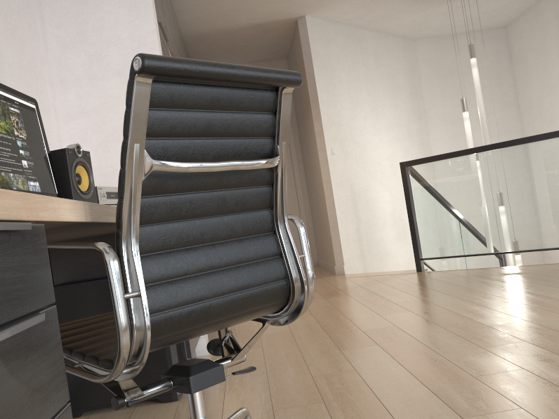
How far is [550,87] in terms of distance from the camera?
24.0ft

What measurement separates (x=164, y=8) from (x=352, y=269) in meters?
3.35

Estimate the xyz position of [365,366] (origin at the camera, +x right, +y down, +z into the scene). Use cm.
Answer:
(36, 65, 258)

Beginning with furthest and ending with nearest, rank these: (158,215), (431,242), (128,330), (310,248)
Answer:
(310,248) > (431,242) > (158,215) > (128,330)

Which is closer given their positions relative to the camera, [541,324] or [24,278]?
[24,278]

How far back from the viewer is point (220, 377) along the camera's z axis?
4.76 ft

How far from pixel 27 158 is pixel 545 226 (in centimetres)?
400

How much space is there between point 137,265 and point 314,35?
5695 millimetres

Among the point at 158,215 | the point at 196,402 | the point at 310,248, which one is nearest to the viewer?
the point at 158,215

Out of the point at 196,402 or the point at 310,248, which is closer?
the point at 196,402

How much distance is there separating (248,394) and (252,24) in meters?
4.80

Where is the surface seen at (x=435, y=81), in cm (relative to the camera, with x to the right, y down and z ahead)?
(202, -166, 813)

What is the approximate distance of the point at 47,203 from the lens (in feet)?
3.25

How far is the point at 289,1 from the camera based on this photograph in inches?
234

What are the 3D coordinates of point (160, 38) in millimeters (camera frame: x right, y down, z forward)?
(-688, -989, 3582)

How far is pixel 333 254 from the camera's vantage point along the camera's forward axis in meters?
6.48

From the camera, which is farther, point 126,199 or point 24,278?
point 126,199

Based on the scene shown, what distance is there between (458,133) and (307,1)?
3.11 metres

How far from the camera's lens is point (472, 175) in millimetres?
5234

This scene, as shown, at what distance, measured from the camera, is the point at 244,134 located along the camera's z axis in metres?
1.40

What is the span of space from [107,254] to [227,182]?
35 centimetres

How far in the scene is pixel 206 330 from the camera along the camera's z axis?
1349mm

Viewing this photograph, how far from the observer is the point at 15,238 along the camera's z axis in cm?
83
